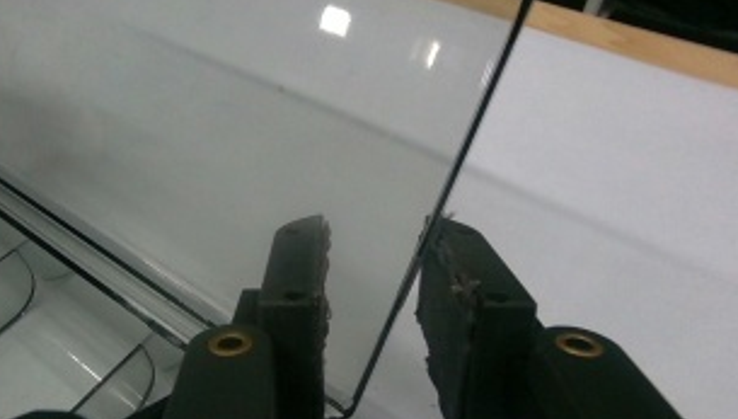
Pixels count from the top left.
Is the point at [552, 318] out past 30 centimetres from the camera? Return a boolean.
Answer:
False
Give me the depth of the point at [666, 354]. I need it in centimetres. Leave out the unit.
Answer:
17.4
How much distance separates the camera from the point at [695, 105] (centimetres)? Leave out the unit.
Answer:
27.0
